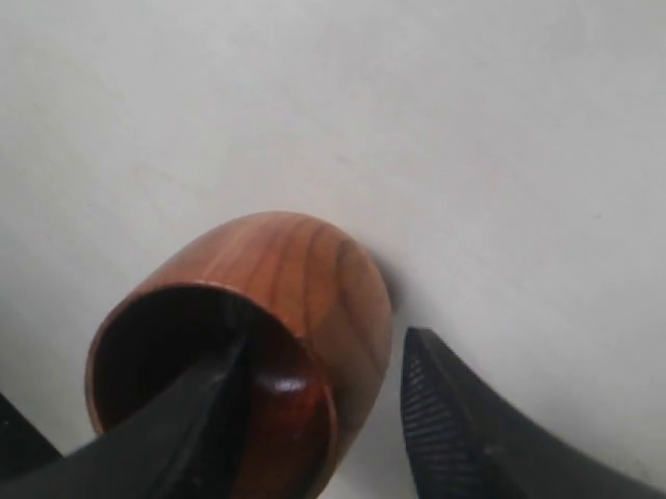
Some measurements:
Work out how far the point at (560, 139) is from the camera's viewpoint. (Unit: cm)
About 16.5 centimetres from the camera.

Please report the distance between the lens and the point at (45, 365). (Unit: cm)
I'd say 23.7 centimetres.

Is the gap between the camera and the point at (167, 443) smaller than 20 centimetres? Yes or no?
yes

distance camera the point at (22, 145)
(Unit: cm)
The point at (22, 145) sits about 21.7 centimetres away.

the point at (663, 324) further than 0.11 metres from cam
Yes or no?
yes

